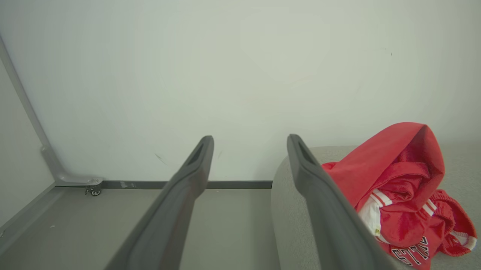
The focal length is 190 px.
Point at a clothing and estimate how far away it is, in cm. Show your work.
Pixel: (405, 198)
Edge pixels: (370, 138), (436, 253)
Span in the image = sqrt((436 - 370)^2 + (253 - 138)^2) = 133 px
Physical span: about 18.1 cm
Depth = focal length * physical span / span in the image = 190 * 18.1 / 133 = 25.9 cm
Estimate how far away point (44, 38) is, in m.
0.618
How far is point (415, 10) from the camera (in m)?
0.535
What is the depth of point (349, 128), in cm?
74.5
